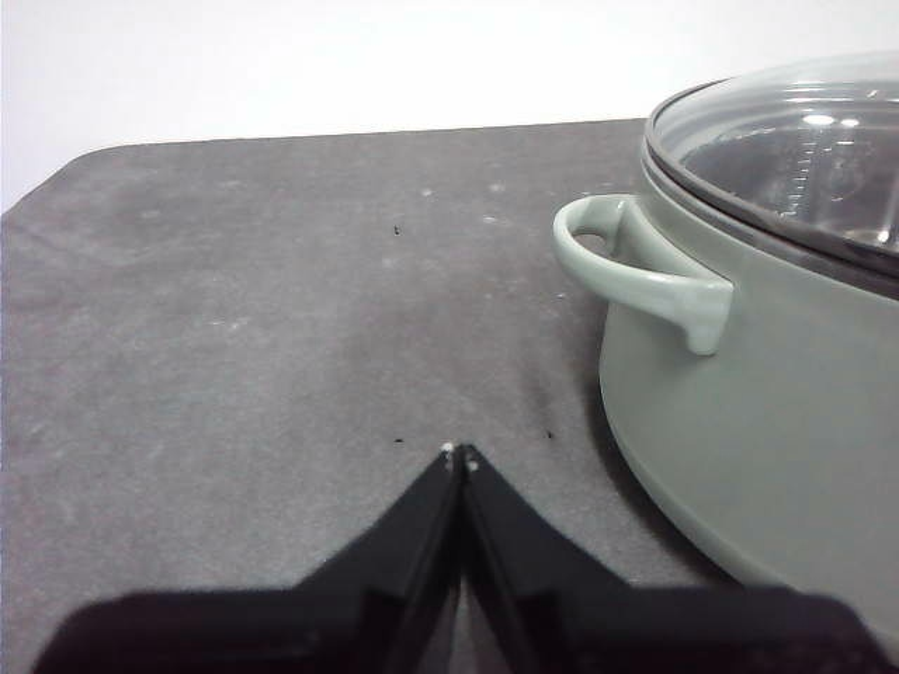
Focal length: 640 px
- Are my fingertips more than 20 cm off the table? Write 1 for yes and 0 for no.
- 0.
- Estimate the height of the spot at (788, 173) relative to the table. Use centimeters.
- 10.3 cm.
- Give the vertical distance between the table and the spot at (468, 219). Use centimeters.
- 0.0 cm.
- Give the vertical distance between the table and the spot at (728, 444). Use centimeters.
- 7.0 cm.
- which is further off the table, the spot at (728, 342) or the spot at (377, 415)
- The spot at (728, 342).
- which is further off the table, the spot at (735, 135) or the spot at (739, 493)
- The spot at (735, 135).
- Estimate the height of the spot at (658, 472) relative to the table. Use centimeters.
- 3.7 cm.
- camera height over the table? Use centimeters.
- 21.3 cm.
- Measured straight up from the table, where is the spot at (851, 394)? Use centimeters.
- 10.7 cm.
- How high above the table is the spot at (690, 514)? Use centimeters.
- 3.2 cm.
